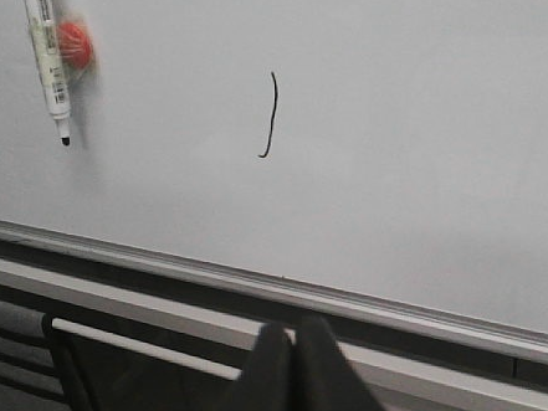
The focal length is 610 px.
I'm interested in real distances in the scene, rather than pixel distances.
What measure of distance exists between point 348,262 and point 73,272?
10.80 inches

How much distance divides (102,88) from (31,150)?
0.10 meters

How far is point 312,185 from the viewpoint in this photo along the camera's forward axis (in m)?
0.37

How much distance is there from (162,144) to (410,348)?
215 millimetres

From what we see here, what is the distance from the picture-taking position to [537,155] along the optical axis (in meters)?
0.30

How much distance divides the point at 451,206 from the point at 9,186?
1.192ft

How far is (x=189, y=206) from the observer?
42.5 centimetres

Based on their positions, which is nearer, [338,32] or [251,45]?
[338,32]

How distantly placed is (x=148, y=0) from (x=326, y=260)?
191mm

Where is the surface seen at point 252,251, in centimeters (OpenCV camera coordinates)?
(-1.4, 3.1, 41.7)

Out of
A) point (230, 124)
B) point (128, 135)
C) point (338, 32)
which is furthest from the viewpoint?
point (128, 135)

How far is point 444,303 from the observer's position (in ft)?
1.19

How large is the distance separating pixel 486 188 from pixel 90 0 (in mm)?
262

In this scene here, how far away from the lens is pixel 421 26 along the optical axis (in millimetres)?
294

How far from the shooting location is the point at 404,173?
1.100ft

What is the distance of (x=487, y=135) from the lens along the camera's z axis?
30.4cm

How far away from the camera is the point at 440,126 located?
0.31m

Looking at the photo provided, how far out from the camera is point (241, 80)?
0.36 m

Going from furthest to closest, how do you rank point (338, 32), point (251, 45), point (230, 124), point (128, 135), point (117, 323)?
point (117, 323)
point (128, 135)
point (230, 124)
point (251, 45)
point (338, 32)

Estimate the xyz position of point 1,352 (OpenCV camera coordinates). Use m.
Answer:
(-0.284, 0.153, 0.654)

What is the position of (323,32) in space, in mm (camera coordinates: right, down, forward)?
(26, -91, 319)

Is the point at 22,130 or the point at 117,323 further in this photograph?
the point at 117,323

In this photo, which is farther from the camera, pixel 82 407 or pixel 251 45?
pixel 82 407
